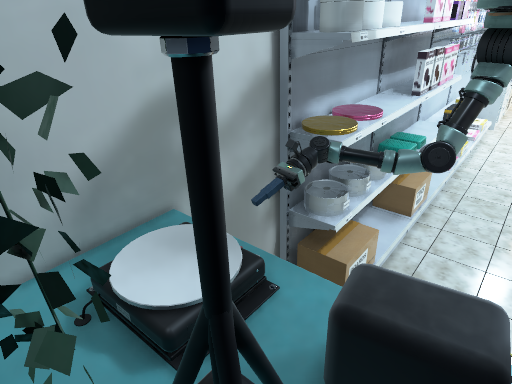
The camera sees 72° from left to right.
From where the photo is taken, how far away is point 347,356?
531mm

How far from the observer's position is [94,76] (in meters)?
0.90

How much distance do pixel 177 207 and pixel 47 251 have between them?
0.43 meters

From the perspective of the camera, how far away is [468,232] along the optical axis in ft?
8.12

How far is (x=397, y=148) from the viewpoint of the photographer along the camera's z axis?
2321mm

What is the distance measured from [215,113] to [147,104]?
0.92 meters

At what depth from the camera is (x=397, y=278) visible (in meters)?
0.57

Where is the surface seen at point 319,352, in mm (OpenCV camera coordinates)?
(124, 313, 684)

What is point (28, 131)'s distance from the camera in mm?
818

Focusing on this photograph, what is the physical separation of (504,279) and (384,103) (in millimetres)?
1240

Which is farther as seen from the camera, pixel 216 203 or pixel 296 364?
pixel 296 364

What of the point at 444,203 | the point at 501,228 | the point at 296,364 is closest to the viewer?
the point at 296,364

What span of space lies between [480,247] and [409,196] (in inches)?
21.96

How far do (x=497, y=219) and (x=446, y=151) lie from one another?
2221 millimetres

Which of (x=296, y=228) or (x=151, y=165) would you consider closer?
(x=151, y=165)

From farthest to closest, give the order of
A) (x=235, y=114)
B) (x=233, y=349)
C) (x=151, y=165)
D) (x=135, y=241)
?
(x=235, y=114), (x=151, y=165), (x=135, y=241), (x=233, y=349)

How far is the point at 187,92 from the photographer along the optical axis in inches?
7.16

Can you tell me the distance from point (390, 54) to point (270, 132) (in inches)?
48.23

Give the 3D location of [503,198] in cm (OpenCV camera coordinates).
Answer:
(205.1, 5.4, 290.1)

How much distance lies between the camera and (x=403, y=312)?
508 millimetres

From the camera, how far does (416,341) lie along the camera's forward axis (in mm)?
469

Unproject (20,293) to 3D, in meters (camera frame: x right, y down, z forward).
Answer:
(-0.579, 0.250, 0.861)

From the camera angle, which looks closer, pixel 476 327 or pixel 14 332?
pixel 476 327
